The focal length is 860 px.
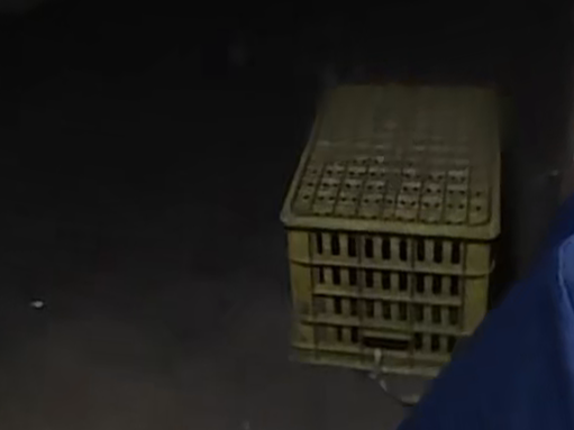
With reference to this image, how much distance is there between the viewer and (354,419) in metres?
1.32

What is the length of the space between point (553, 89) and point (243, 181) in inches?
20.80

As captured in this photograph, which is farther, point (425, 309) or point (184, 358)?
point (184, 358)

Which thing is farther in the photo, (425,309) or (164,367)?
(164,367)

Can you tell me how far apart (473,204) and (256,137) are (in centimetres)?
40.1

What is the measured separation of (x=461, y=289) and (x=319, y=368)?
0.27 m

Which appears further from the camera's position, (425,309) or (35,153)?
(35,153)

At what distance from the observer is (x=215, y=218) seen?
149.9 cm

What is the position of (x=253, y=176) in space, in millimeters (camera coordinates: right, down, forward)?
(-59, -66, 1481)

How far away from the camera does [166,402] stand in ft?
4.42

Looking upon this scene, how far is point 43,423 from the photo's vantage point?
135.6cm

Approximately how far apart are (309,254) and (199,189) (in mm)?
293

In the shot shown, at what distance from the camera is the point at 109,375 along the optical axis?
1390mm

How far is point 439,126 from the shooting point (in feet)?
4.47

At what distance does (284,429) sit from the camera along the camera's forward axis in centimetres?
132.7

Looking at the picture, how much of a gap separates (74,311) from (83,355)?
0.466 feet

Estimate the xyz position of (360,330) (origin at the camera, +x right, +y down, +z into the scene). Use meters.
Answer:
(0.111, 0.177, 1.329)

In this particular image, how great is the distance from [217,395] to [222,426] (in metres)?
0.05

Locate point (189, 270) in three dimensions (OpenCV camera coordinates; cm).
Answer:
(-17.6, 9.8, 153.5)

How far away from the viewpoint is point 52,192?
1475mm

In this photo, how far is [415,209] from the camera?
1.23 m
